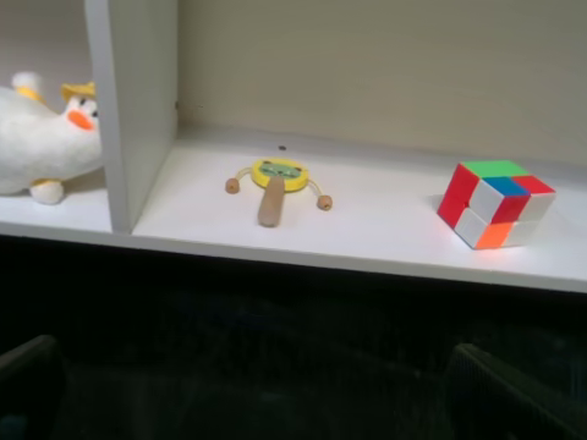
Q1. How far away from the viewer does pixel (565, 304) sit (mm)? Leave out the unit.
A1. 402

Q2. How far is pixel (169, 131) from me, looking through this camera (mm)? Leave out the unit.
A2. 363

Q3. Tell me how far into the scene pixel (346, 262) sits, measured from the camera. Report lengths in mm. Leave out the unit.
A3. 287

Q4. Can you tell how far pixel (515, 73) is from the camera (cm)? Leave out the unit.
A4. 41.8

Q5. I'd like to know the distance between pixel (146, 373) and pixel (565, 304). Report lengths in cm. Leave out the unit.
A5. 38.4

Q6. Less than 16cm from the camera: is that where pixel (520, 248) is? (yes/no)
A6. No

